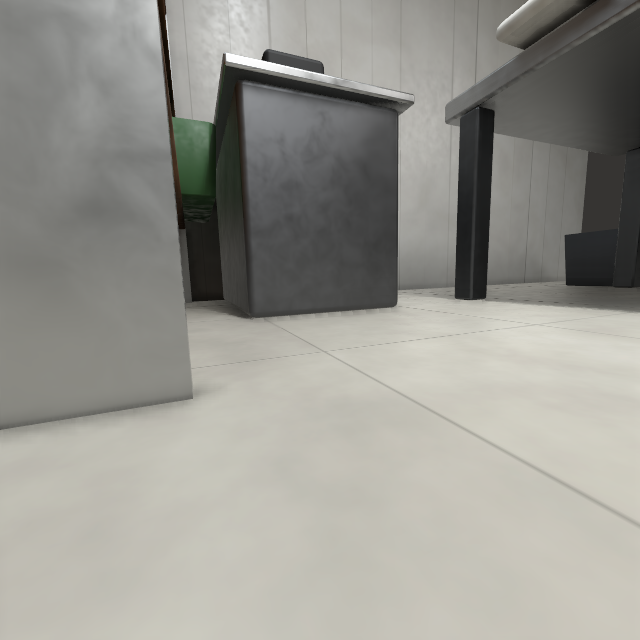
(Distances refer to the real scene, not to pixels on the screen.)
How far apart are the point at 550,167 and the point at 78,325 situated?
3.219 metres

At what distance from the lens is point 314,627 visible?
4.18 inches

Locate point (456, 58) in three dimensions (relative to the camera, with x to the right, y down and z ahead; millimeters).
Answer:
(880, -1685, 2026)

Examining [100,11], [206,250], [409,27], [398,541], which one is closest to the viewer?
[398,541]

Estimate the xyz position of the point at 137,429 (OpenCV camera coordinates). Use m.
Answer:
(-0.145, 0.087, 0.251)

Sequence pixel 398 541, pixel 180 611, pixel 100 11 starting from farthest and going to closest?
pixel 100 11 > pixel 398 541 > pixel 180 611

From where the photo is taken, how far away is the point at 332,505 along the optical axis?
6.37 inches

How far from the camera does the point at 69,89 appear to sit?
24.7 centimetres

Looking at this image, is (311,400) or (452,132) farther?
(452,132)

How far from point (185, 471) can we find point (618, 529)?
8.81 inches

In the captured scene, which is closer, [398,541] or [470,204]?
[398,541]

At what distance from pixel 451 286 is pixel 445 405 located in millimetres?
2152

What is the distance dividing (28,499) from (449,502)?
22.7cm

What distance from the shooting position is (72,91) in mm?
248

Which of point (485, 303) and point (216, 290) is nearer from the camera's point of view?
point (485, 303)

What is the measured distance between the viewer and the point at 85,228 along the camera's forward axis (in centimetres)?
26.2

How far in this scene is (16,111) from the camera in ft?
0.779

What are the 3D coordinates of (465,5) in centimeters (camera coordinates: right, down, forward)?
(92.7, -200.4, 200.3)

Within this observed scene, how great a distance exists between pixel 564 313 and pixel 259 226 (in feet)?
2.720

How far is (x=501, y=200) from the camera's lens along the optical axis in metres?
2.319

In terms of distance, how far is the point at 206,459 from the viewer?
8.12 inches

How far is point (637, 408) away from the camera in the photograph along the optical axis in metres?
0.261

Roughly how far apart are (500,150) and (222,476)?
2.799m
